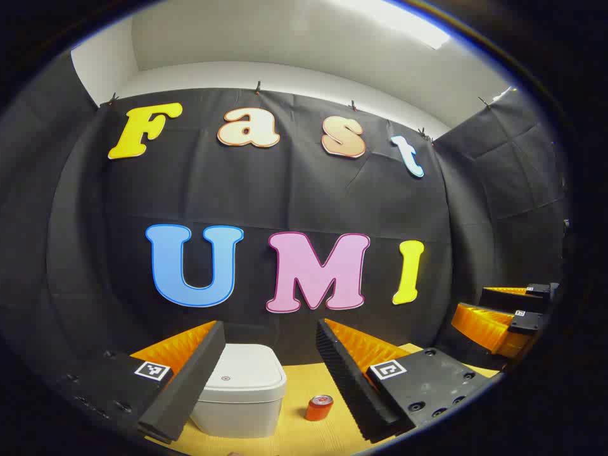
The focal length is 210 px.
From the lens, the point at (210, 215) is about 0.600 meters away.
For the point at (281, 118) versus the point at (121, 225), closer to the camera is the point at (121, 225).
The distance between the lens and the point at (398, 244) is 0.749 meters.
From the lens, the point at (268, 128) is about 0.680 meters away.
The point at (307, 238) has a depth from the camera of 0.673 meters.
